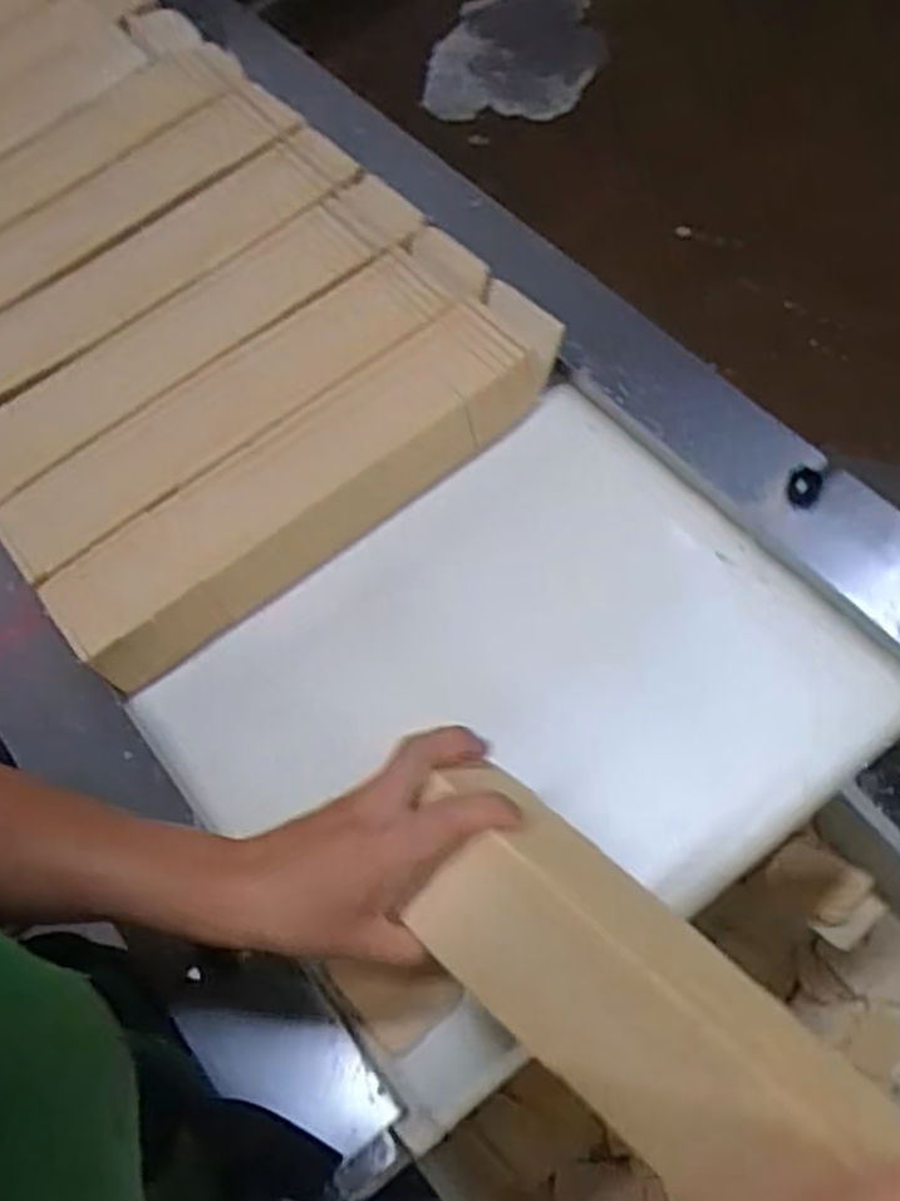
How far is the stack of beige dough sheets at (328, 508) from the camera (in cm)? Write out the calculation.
Endpoints: (75, 651), (558, 321)
True size ~ 40.1 cm
Size in pixels = sqrt((558 - 75)**2 + (651 - 321)**2) = 585 px
Focal length ~ 970 px
Depth = focal length * true size / size in pixels = 970 * 40.1 / 585 = 66.5 cm
